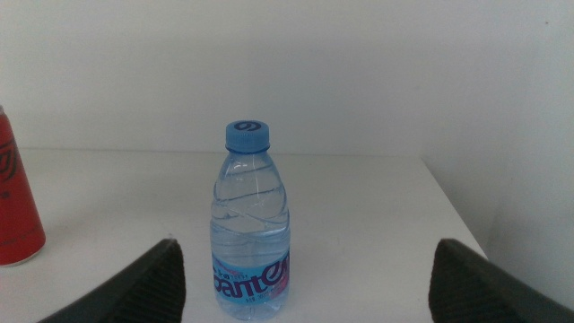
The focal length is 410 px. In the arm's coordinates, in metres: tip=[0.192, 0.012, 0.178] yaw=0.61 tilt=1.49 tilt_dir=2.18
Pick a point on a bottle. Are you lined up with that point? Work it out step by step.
Bottle: pixel (249, 211)
Going straight down, the gripper lands: below the image
Error right in the image ~ -0.031 m
Error up in the image ~ 0.172 m
Image right, in the arm's axes = (cos(yaw), sin(yaw)) = (cos(0.61), sin(0.61)) = (0.820, 0.573)
Image up, in the arm's axes = (-sin(yaw), cos(yaw)) = (-0.573, 0.820)
Move = error right * image right + error up * image up = -0.031 * (0.820, 0.573) + 0.172 * (-0.573, 0.820) = (-0.124, 0.123) m
New position = tip + move = (0.192, 0.012) + (-0.124, 0.123) = (0.068, 0.135) m
Distance to move = sqrt((-0.124)**2 + 0.123**2) = 0.175 m
Lined up (within 0.02 m)? 0.175 >= 0.02, so no
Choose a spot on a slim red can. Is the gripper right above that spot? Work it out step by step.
Slim red can: pixel (22, 237)
Going straight down, the gripper lands: below the image
Error right in the image ~ -0.259 m
Error up in the image ~ 0.238 m
Image right, in the arm's axes = (cos(yaw), sin(yaw)) = (cos(0.61), sin(0.61)) = (0.820, 0.573)
Image up, in the arm's axes = (-sin(yaw), cos(yaw)) = (-0.573, 0.820)
Move = error right * image right + error up * image up = -0.259 * (0.820, 0.573) + 0.238 * (-0.573, 0.820) = (-0.349, 0.047) m
New position = tip + move = (0.192, 0.012) + (-0.349, 0.047) = (-0.157, 0.059) m
Distance to move = sqrt((-0.349)**2 + 0.047**2) = 0.352 m
Lined up (within 0.02 m)? 0.352 >= 0.02, so no
